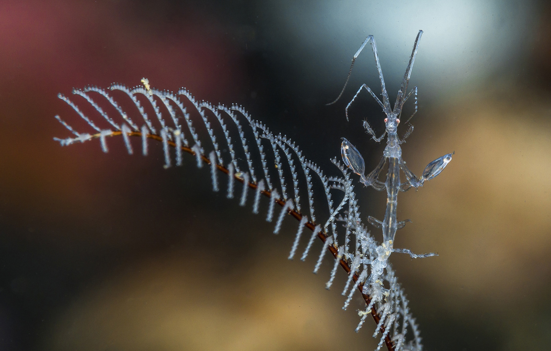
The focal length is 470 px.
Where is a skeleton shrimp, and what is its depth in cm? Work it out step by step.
Pixel: (394, 165)
Opposite edges: (374, 39), (378, 299)
Span in pixels = √((378 − 374)² + (299 − 39)²) = 260 px
Physical span ≈ 2.0 cm
Depth = focal length × physical span / span in pixels = 470 × 2.0 / 260 = 3.6 cm
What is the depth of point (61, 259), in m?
0.039
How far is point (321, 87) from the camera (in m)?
0.043
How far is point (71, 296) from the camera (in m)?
0.040
